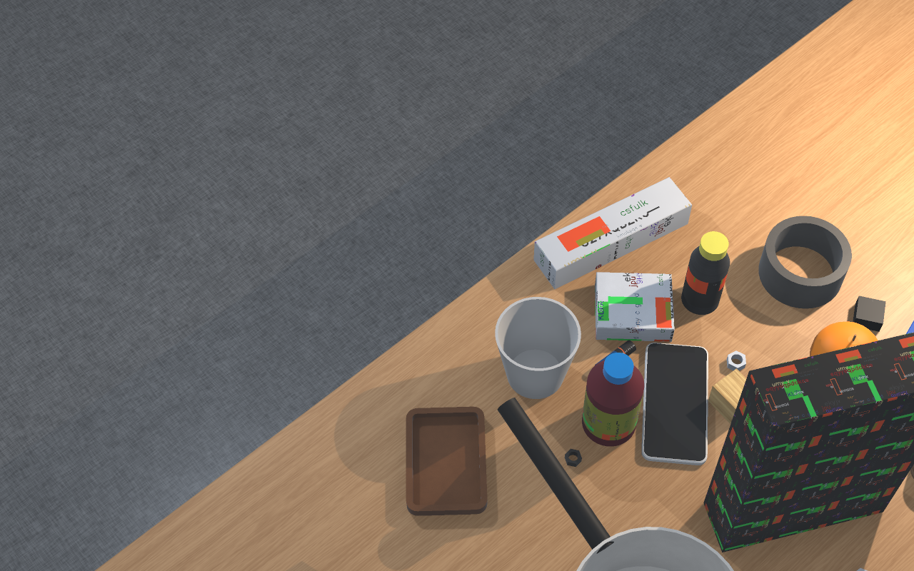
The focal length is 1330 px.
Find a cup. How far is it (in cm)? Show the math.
Pixel: (537, 345)
Endpoints: (513, 388), (553, 300)
Span in the image = √((553 − 513)² + (388 − 300)²) = 97 px
True span ≈ 10.6 cm
Depth = focal length × true span ÷ span in the image = 1330 × 10.6 ÷ 97 = 145.3 cm
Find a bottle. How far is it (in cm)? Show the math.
Pixel: (613, 400)
Endpoints: (584, 395), (640, 403)
Span in the image = √((640 − 584)² + (403 − 395)²) = 57 px
True span ≈ 5.8 cm
Depth = focal length × true span ÷ span in the image = 1330 × 5.8 ÷ 57 = 135.3 cm
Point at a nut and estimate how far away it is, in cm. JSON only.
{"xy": [573, 452], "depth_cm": 142.4}
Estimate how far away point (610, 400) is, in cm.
135.6
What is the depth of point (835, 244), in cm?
152.3
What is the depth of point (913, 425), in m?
1.199
